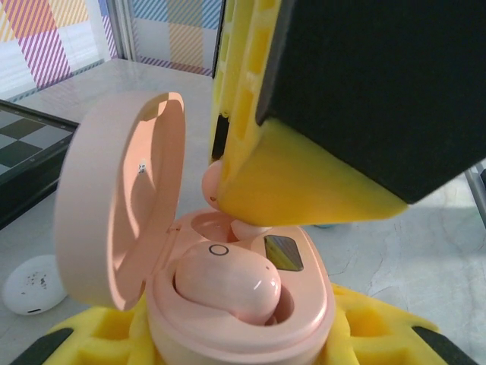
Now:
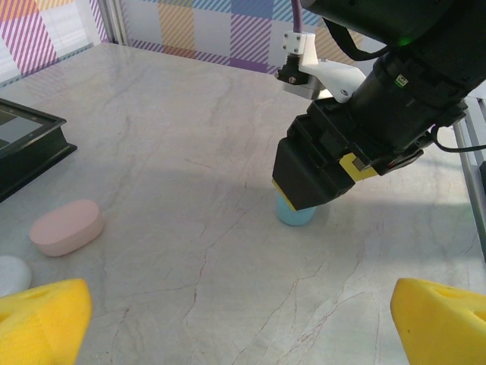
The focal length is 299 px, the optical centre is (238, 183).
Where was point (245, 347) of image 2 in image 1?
hidden
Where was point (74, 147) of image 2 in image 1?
hidden
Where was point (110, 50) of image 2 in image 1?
[120, 66]
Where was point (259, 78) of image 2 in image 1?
hidden
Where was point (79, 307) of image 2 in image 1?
moved
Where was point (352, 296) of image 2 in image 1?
[381, 290]
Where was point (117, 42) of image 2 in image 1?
[126, 58]
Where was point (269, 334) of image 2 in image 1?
hidden
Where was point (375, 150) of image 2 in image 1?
moved
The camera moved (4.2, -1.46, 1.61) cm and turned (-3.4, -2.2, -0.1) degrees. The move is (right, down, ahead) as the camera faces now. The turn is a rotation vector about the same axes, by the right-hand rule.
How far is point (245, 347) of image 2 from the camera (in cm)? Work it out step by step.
Match in image 1: hidden, so can't triangulate
Depth by eye: about 21.9 cm
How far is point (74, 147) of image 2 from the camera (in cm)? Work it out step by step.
Match in image 1: hidden, so can't triangulate
Depth by eye: about 37.9 cm
